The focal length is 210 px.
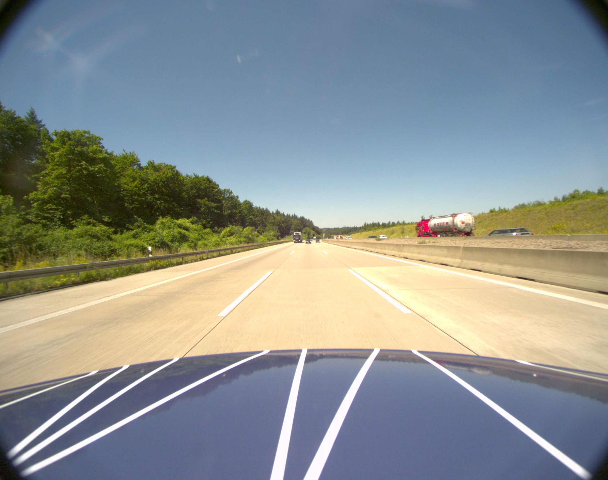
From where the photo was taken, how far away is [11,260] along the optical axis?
10.1 meters

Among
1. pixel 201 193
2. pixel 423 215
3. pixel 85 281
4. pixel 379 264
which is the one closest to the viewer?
pixel 85 281

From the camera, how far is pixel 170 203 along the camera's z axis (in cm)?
4429

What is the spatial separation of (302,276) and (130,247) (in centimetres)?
1359

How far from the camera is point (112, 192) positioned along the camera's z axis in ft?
98.9

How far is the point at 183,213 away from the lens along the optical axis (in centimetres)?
4601

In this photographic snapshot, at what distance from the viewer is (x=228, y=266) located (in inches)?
549

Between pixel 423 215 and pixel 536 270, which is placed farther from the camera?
pixel 423 215

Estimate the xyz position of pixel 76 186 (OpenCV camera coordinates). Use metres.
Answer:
(-28.04, -6.80, 26.19)

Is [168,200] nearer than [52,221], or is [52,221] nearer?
[52,221]

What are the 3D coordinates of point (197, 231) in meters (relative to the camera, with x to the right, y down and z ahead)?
(-16.10, -1.58, 31.87)

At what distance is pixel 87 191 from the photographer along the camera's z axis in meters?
27.0

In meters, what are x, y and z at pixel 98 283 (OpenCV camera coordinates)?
(-8.56, 1.70, 8.84)

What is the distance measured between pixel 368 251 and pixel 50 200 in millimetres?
35269

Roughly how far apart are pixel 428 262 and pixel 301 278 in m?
8.01

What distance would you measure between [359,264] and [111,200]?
42.2 m

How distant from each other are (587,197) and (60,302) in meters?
50.8

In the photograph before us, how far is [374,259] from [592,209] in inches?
1289

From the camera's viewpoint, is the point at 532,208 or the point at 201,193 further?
the point at 201,193

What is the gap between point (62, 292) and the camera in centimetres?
757

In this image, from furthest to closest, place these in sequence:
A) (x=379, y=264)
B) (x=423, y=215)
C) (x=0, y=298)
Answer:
(x=423, y=215), (x=379, y=264), (x=0, y=298)

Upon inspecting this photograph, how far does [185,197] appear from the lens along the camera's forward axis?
46217mm

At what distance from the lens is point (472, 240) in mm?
13796
